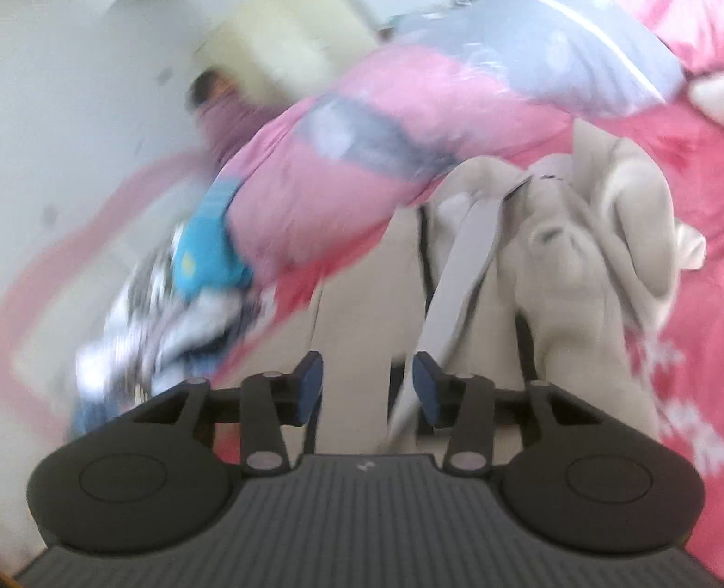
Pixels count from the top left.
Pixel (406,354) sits 362 mm from the camera.
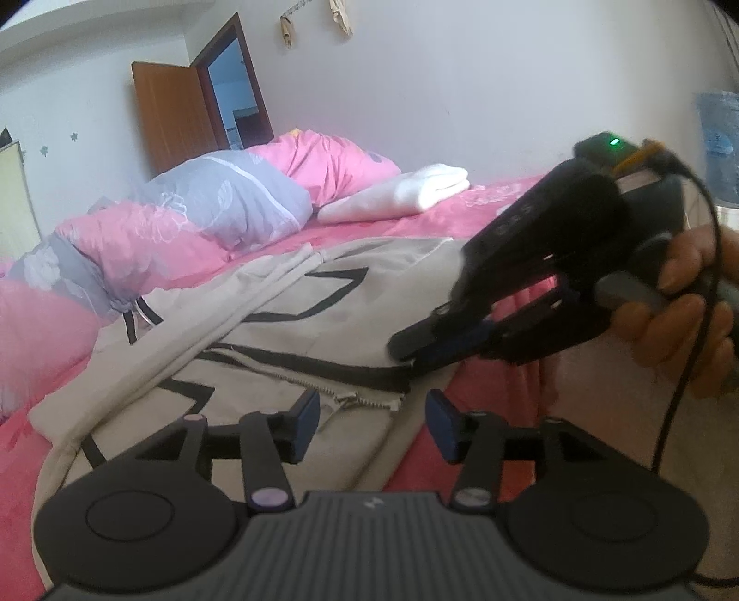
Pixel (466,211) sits 558 mm from the camera.
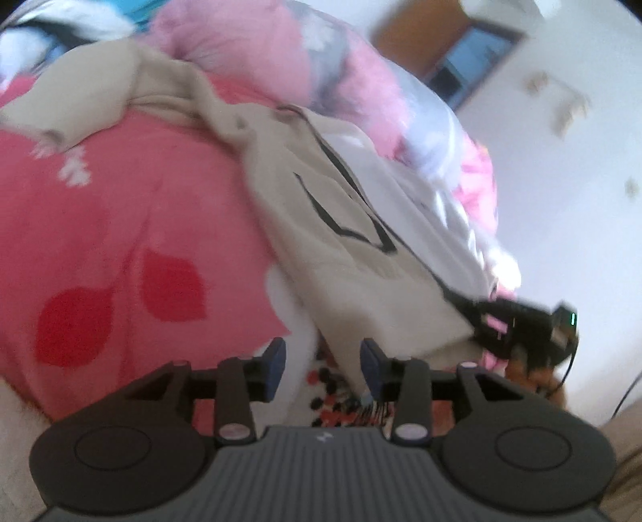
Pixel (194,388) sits 85 mm from the camera.
